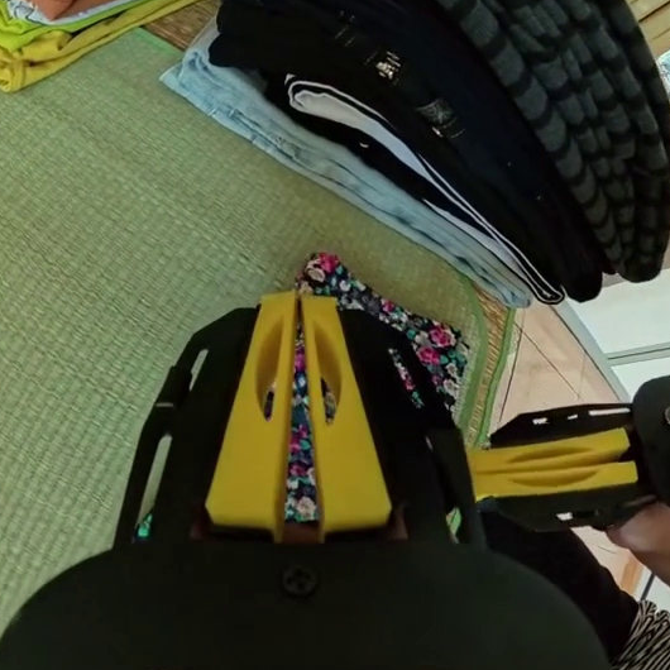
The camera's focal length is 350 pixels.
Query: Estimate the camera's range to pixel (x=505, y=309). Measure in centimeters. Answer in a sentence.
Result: The image puts pixel (x=505, y=309) at a depth of 43.5 cm.
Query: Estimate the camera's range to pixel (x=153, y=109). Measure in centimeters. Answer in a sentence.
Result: The image puts pixel (x=153, y=109) at a depth of 25.6 cm.
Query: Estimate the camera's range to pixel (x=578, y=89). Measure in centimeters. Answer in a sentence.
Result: The image puts pixel (x=578, y=89) at a depth of 17.2 cm.
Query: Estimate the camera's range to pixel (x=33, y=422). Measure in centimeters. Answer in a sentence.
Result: The image puts pixel (x=33, y=422) at a depth of 18.7 cm.
